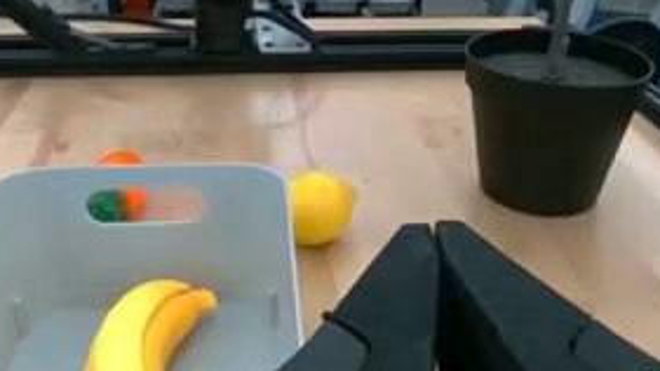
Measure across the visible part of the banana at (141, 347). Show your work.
Real size ≈ 3.1 cm
Edge pixels: (102, 328), (167, 360)
Size in the image = √((167 - 102)² + (360 - 328)²) = 72 px
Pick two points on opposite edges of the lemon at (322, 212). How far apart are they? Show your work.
Real size ≈ 4.2 cm
Edge pixels: (322, 172), (322, 245)
Size in the image = 245 - 172 = 73 px
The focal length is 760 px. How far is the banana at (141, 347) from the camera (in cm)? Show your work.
Depth = focal length × real size / size in the image = 760 × 3.1 / 72 = 32.7 cm
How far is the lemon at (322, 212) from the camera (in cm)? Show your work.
Depth = focal length × real size / size in the image = 760 × 4.2 / 73 = 43.7 cm
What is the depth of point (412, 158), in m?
0.569
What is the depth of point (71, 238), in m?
0.366
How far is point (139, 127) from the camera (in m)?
0.599
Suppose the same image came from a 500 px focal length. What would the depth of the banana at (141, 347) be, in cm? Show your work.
Depth = focal length × real size / size in the image = 500 × 3.1 / 72 = 21.5 cm
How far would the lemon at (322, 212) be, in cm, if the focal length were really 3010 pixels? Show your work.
Depth = focal length × real size / size in the image = 3010 × 4.2 / 73 = 173.2 cm
